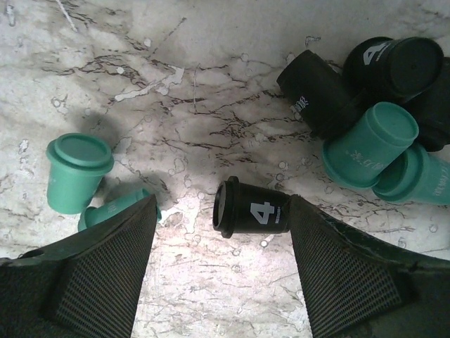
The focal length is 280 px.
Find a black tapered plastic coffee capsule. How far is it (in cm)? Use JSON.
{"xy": [396, 70], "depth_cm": 12.4}
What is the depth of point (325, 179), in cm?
17.8
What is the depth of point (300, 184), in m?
0.179
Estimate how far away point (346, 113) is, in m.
0.136
